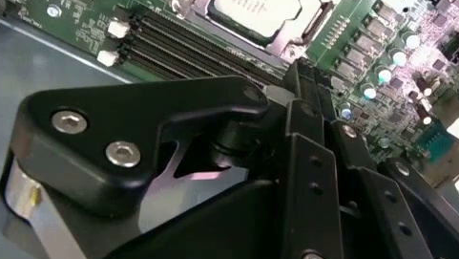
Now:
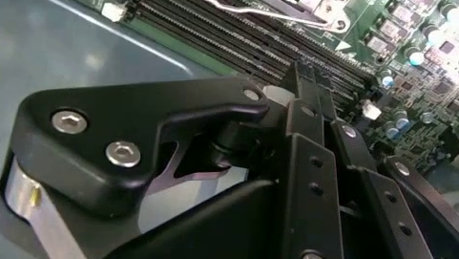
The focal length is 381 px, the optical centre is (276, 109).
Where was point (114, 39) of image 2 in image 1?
[108, 79]
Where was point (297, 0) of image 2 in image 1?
[264, 46]
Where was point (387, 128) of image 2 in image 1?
hidden
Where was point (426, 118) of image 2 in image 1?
[383, 144]
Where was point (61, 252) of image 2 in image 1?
on the gripper
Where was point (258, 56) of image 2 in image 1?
hidden
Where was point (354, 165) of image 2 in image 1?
on the gripper
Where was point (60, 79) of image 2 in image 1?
hidden
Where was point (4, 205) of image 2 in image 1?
on the gripper
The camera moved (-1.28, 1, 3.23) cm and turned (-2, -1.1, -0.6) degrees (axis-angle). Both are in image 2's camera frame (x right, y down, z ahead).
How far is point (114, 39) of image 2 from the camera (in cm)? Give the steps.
In image 1: (108, 79)
Lens distortion: small
Corrected for the turn = (108, 79) rotated by (2, 1.1, 0.6) degrees = (116, 64)
Parallax in y = 64 - 39 = 25 px
Pixels from centre = 64 - 109 = -45 px
Depth = (focal length * move down - pixels from centre * move ahead) / parallax = (381 * 1 - (-45) * 3.23) / 25 = (381 - (-145.35)) / 25 = 526.35 / 25 = 21.1 cm
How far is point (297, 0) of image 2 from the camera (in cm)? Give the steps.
In image 1: (264, 46)
Lens distortion: small
Corrected for the turn = (264, 46) rotated by (2, 1.1, 0.6) degrees = (272, 32)
Parallax in y = 32 - 0 = 32 px
Pixels from centre = 32 - 109 = -77 px
Depth = (focal length * move down - pixels from centre * move ahead) / parallax = (381 * 1 - (-77) * 3.23) / 32 = (381 - (-248.71)) / 32 = 629.71 / 32 = 19.7 cm
